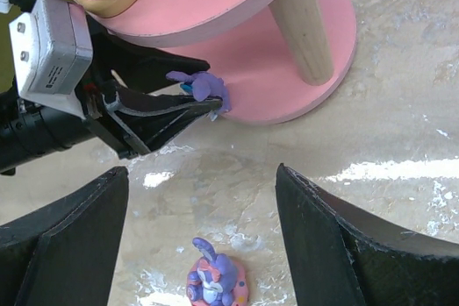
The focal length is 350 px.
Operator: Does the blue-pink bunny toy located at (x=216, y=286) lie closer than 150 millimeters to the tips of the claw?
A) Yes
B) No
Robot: B) No
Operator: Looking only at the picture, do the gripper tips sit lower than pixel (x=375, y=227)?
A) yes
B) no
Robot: B) no
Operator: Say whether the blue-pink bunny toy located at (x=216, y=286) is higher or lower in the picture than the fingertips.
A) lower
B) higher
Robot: A) lower
